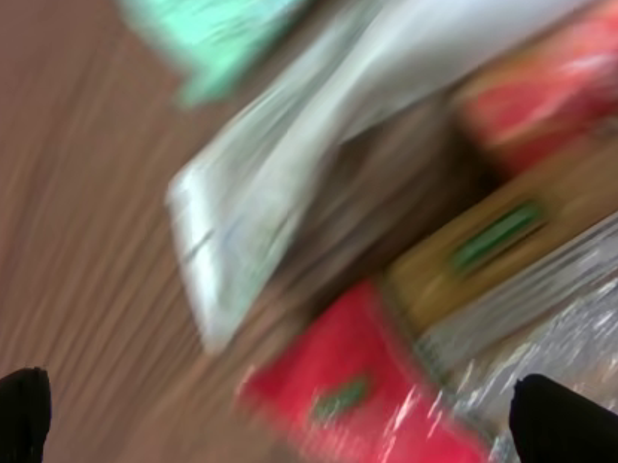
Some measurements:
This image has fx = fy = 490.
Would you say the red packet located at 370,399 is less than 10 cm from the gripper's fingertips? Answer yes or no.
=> yes
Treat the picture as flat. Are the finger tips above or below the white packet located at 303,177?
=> below
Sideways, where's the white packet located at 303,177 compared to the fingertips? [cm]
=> right 0.7 cm
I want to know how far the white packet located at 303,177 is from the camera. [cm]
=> 18.7 cm
